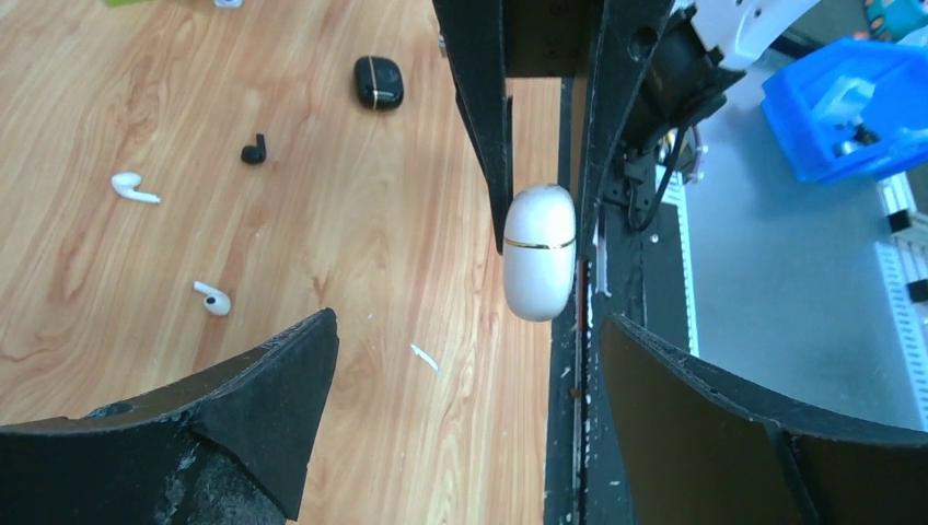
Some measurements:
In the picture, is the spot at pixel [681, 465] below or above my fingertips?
The spot at pixel [681, 465] appears below the fingertips in the picture.
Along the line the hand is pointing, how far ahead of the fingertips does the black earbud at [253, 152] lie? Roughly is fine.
Close to 0.23 metres.
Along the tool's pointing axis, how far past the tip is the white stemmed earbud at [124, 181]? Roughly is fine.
0.18 metres ahead.
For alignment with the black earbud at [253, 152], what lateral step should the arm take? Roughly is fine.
Estimate: 0.17 metres to the left.
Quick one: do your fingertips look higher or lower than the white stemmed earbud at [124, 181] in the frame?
In the frame, the fingertips appear lower than the white stemmed earbud at [124, 181].
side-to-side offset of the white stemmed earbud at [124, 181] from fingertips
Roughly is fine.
It's 0.25 metres to the left.
